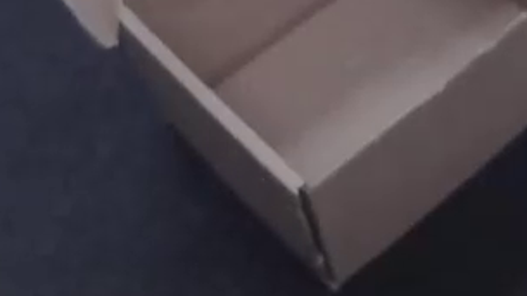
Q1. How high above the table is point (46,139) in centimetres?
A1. 0.0 centimeters

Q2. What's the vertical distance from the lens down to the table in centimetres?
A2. 36.7 centimeters

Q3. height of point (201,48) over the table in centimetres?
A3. 2.9 centimeters

